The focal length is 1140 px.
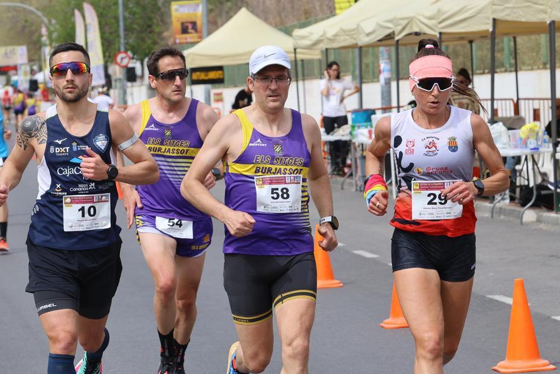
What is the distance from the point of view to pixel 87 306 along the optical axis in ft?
18.7

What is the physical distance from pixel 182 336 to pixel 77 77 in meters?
1.85

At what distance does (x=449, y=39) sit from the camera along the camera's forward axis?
21.7 meters

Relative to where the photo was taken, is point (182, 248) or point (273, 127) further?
point (182, 248)

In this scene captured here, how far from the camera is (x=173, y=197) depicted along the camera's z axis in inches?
266

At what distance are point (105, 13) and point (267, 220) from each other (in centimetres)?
5239

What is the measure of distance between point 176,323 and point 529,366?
2.15m

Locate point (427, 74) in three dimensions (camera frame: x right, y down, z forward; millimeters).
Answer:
(698, -533, 5434)

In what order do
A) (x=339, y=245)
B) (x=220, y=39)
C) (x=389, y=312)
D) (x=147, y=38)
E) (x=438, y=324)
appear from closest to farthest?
(x=438, y=324) < (x=389, y=312) < (x=339, y=245) < (x=220, y=39) < (x=147, y=38)

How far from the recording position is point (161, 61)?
6905 mm

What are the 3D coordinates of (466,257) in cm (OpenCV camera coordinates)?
(88, 34, 544)

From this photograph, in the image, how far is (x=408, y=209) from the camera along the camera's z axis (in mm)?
5449

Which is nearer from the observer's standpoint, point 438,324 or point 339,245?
point 438,324

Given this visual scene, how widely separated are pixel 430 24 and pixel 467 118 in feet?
36.5

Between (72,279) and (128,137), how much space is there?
2.49 feet

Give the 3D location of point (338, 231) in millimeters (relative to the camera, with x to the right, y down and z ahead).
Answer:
(735, 566, 14500)

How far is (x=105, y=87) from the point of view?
35.1 meters

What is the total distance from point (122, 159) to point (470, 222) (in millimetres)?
2115

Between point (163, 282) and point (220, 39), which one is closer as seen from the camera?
point (163, 282)

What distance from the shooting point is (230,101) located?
45.0 meters

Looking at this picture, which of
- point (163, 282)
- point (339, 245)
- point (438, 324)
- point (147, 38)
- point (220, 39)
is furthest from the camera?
point (147, 38)

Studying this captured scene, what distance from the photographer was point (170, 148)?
685 cm

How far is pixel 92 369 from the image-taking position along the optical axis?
6135 millimetres
